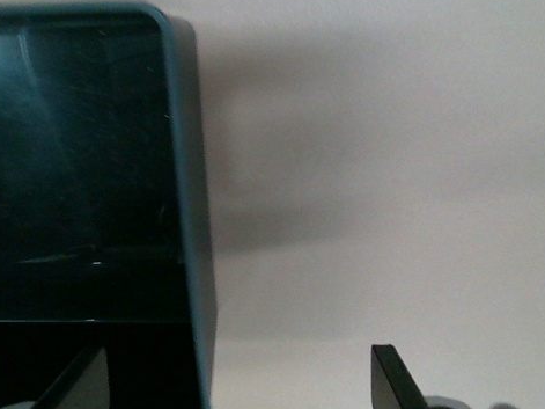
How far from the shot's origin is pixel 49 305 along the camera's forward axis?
0.354 m

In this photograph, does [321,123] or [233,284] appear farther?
[233,284]

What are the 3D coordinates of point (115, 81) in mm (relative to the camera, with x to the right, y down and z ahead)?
(-99, -77, 279)

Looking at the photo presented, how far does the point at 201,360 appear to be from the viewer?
0.791ft

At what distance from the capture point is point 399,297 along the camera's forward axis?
346 millimetres

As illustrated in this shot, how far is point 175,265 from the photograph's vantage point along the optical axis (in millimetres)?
336

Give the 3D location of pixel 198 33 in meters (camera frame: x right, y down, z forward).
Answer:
(-0.045, -0.104, 0.267)

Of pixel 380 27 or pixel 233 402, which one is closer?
pixel 380 27

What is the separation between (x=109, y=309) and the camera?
0.354m

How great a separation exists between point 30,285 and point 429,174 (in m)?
0.309

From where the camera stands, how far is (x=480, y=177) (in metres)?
0.303

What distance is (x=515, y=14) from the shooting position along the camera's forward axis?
25.9 cm

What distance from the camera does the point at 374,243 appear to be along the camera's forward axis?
12.85 inches

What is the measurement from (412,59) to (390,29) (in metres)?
0.023

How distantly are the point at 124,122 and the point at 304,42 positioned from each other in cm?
12.6

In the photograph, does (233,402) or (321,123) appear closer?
(321,123)

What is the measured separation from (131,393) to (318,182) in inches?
7.37

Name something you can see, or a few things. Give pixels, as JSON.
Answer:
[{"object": "box", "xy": [191, 201]}]
